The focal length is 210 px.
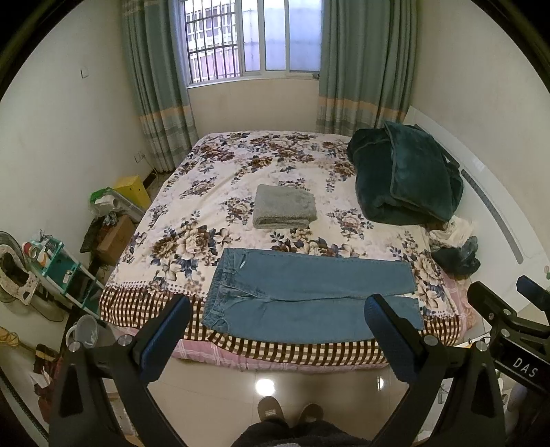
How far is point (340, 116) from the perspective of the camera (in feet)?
5.74

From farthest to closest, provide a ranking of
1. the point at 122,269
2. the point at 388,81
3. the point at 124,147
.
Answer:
the point at 124,147
the point at 388,81
the point at 122,269

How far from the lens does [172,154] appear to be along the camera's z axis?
2.14 meters

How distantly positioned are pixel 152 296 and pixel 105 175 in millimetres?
1624

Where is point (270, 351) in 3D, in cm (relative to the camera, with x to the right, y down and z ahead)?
(-2.6, 41.4, 65.3)

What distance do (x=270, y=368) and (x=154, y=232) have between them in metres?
0.90

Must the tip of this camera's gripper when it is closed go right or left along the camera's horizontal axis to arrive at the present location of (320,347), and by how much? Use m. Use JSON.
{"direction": "right", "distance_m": 0.152}

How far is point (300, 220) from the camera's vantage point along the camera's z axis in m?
1.02

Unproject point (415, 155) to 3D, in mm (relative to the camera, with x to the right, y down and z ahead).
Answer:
(745, -414, 909)

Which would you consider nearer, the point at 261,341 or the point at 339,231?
the point at 261,341

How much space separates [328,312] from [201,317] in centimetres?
47.5

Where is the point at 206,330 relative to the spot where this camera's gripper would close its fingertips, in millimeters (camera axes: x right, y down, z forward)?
(-258, 322, 550)

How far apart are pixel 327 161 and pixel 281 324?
1163mm

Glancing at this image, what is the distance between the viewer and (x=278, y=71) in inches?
66.04

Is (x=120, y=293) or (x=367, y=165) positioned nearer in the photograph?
(x=120, y=293)

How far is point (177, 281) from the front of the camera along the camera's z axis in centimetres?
82.3

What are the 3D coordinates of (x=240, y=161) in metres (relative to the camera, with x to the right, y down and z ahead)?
(-0.273, -0.520, 1.469)

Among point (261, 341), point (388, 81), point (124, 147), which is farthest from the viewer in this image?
point (124, 147)

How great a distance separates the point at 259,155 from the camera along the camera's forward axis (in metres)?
1.50

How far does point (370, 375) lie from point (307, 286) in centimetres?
73.7

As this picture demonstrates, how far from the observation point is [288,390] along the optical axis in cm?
90.3

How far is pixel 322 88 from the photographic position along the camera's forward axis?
1.58m

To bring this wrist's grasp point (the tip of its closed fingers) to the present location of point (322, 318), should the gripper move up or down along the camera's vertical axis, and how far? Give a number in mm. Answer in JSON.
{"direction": "down", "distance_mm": 284}

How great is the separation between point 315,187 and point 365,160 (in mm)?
353

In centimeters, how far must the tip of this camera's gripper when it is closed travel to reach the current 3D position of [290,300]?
68.0

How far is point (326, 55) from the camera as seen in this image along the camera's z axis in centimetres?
132.2
